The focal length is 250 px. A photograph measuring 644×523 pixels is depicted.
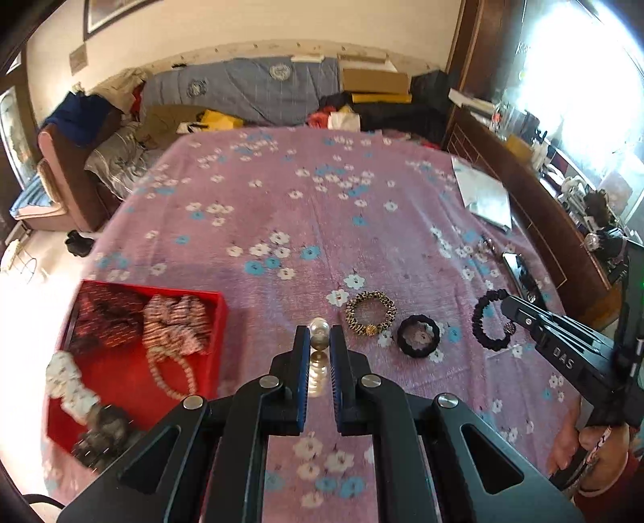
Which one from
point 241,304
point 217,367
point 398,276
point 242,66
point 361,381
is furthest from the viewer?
point 242,66

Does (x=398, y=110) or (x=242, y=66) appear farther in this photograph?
(x=242, y=66)

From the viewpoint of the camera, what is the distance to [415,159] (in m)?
0.539

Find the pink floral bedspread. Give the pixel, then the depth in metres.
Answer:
(322,209), 0.392 metres

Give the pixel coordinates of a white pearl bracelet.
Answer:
(317, 336)

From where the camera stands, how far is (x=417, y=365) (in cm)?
25.4

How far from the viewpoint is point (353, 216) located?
389 mm

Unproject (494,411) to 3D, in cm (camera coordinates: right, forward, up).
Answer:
(22.0, 21.6, -18.1)

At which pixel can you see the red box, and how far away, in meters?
(213, 305), 0.254 meters

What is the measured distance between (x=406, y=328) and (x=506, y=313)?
125 mm

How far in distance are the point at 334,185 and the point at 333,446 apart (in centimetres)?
40.5

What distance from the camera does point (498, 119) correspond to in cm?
61.7

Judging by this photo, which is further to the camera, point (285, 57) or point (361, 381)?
point (285, 57)

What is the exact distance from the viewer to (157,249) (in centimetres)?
31.3

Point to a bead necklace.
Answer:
(169, 369)

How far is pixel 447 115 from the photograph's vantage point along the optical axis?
3.549 feet

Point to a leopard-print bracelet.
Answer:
[370,314]

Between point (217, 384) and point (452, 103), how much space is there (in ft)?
5.126

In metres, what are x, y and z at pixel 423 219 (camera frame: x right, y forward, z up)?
(0.180, 0.404, 0.088)

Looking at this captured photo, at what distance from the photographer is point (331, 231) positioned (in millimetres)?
365

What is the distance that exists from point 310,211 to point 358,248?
100 millimetres

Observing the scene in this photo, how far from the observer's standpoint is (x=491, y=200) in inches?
18.33
